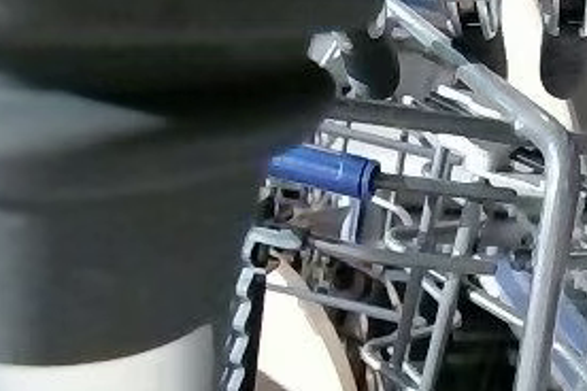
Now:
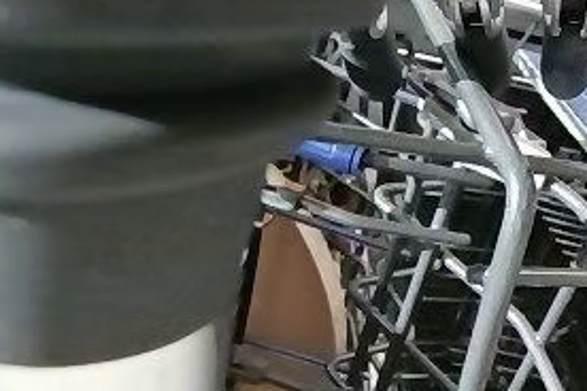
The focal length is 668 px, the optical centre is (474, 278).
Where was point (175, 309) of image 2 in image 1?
on the gripper
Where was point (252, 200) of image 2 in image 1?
on the gripper
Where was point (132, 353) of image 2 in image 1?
on the gripper
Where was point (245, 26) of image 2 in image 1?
on the gripper
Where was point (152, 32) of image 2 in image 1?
on the gripper
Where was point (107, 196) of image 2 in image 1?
on the gripper
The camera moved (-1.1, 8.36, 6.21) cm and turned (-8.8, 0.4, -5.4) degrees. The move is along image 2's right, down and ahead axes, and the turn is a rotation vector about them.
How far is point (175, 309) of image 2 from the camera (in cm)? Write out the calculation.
In image 1: it moves with the camera, so can't triangulate
Depth ≈ 7.4 cm
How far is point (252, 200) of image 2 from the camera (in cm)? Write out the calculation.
In image 1: it moves with the camera, so can't triangulate
Depth ≈ 7.3 cm
